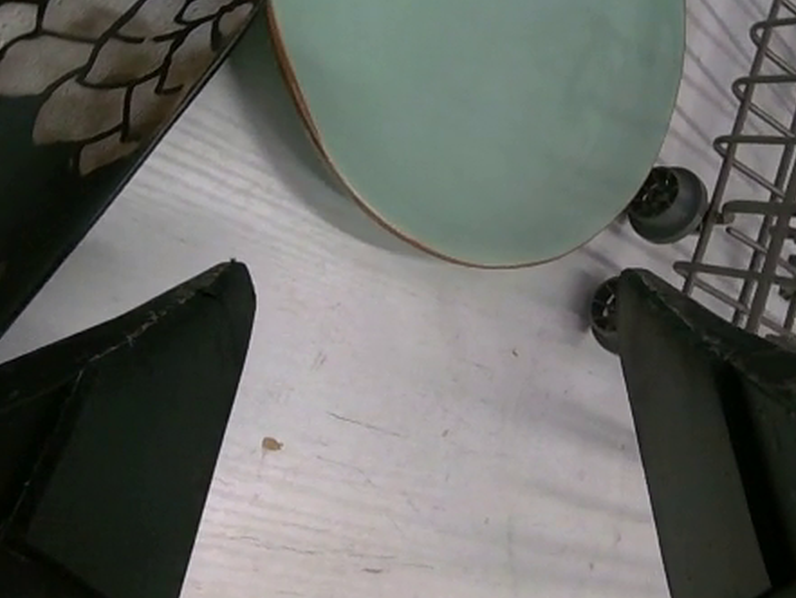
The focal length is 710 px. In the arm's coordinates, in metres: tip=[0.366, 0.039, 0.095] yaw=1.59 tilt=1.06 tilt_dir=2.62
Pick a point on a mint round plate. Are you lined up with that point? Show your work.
Mint round plate: pixel (479, 6)
Going straight down, the gripper lands at: (251, 249)
Error right in the image ≈ 0.083 m
Error up in the image ≈ 0.083 m
Image right, in the arm's axes = (cos(yaw), sin(yaw)) = (cos(1.59), sin(1.59)) = (-0.019, 1.000)
Image up, in the arm's axes = (-sin(yaw), cos(yaw)) = (-1.000, -0.019)
Move = error right * image right + error up * image up = 0.083 * (-0.019, 1.000) + 0.083 * (-1.000, -0.019) = (-0.085, 0.081) m
New position = tip + move = (0.366, 0.039) + (-0.085, 0.081) = (0.281, 0.120) m
Length of the move = sqrt((-0.085)^2 + 0.081^2) = 0.117 m
Lined up (within 0.02 m)? 0.117 >= 0.02, so no
